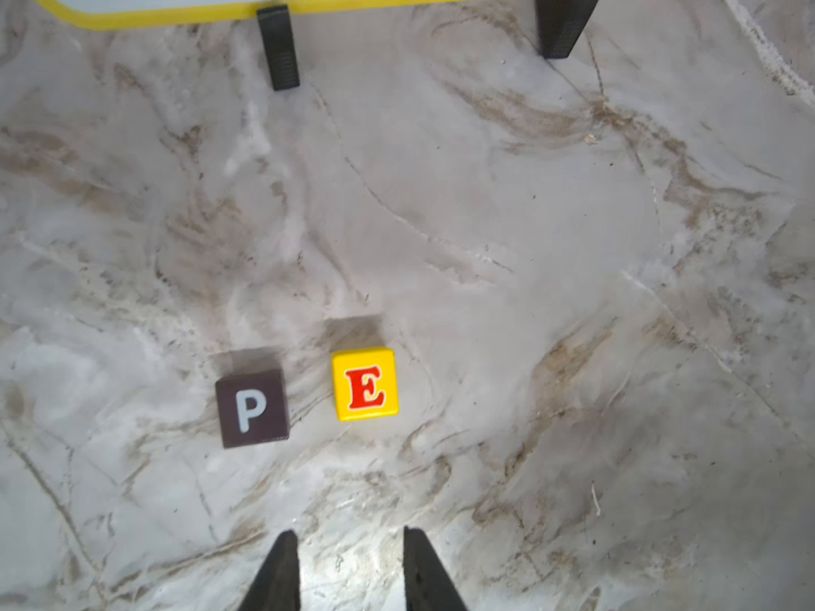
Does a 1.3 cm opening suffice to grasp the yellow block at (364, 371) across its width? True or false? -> False
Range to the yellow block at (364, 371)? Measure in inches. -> Roughly 6.8 in.
